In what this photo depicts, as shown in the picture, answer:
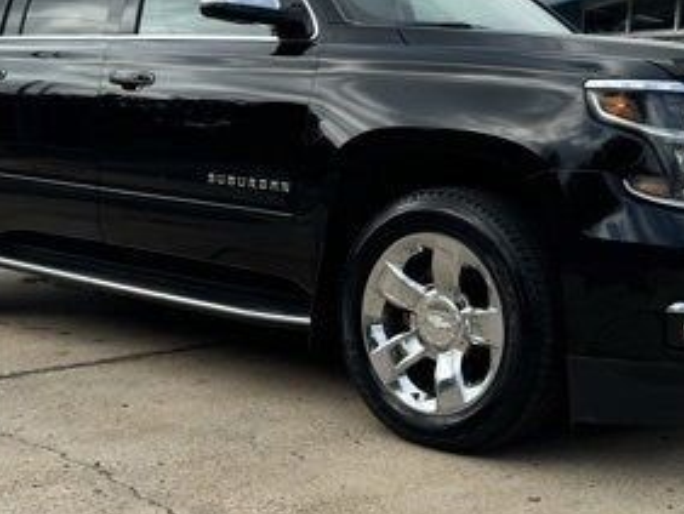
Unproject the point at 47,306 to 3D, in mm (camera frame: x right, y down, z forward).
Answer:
(-1601, 271, 6682)

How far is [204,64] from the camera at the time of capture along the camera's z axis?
4.69m

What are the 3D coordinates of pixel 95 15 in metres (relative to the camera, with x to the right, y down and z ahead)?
(-1.06, -1.05, 5.31)

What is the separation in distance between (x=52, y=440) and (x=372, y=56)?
1692 millimetres

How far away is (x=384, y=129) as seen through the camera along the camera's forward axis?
4031mm

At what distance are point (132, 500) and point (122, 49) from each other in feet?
7.24

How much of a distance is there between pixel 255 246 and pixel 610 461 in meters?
1.49

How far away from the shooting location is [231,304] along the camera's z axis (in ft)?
15.2

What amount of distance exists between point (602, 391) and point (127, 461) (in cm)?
152

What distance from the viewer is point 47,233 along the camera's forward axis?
5.51 meters

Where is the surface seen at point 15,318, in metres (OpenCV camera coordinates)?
(-1.66, 0.32, 6.28)

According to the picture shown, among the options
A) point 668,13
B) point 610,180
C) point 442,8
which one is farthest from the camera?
point 668,13

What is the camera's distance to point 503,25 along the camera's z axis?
4696 mm

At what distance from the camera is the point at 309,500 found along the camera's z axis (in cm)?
355

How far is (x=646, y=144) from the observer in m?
3.49

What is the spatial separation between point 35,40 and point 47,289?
212 cm

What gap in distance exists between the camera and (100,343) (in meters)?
5.71

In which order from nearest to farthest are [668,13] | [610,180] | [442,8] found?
1. [610,180]
2. [442,8]
3. [668,13]

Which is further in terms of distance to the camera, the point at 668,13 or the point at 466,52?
the point at 668,13

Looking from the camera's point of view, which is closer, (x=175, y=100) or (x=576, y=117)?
(x=576, y=117)

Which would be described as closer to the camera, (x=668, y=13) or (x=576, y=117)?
(x=576, y=117)

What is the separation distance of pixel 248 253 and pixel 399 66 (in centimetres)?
94

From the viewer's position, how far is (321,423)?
14.3ft
